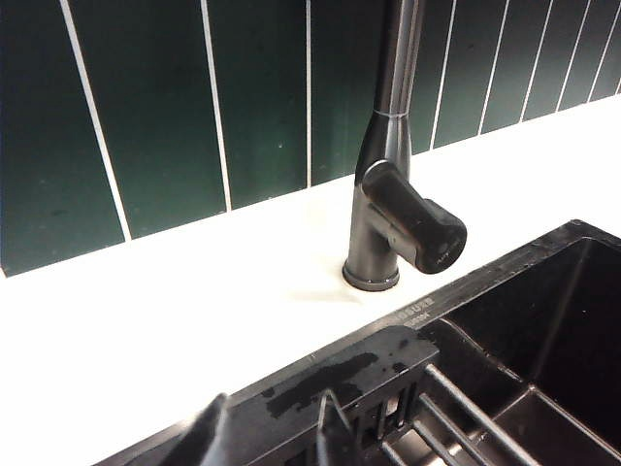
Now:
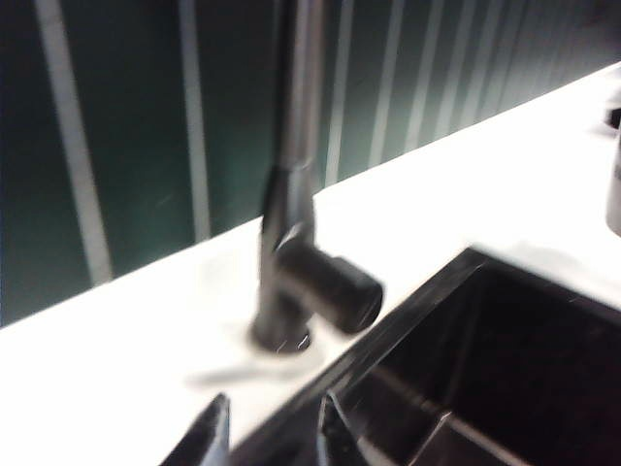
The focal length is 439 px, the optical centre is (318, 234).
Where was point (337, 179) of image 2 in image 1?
[440, 142]
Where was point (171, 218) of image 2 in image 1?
[285, 162]
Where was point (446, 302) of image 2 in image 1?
[540, 267]
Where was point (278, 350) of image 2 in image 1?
[367, 285]
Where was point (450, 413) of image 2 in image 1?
[536, 387]
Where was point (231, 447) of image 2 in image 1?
[318, 350]
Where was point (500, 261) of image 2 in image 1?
[607, 235]
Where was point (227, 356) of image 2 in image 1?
[322, 285]
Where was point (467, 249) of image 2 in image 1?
[571, 220]
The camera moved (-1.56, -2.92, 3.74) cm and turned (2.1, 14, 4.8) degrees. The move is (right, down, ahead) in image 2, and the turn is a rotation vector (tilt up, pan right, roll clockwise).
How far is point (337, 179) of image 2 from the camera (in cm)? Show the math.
Same point in image 1: (440, 142)
Lens distortion: small
Without the rotation = (440, 142) rotated by (-2.1, -14, -4.8) degrees = (322, 157)
Shift in y = 157 − 179 = -22 px
Pixels from centre = 157 − 234 = -77 px
Depth = (focal length × move down − pixels from centre × move ahead) ÷ shift = (439 × (-2.92) − (-77) × 3.74) ÷ (-22) = (-1281.88 − (-287.98)) ÷ (-22) = -993.9 ÷ (-22) = 45.2 cm
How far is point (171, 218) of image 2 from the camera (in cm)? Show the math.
Same point in image 1: (285, 162)
Lens distortion: small
Without the rotation = (285, 162) rotated by (-2.1, -14, -4.8) degrees = (168, 183)
Shift in y = 183 − 218 = -35 px
Pixels from centre = 183 − 234 = -51 px
Depth = (focal length × move down − pixels from centre × move ahead) ÷ shift = (439 × (-2.92) − (-51) × 3.74) ÷ (-35) = (-1281.88 − (-190.74)) ÷ (-35) = -1091.14 ÷ (-35) = 31.2 cm
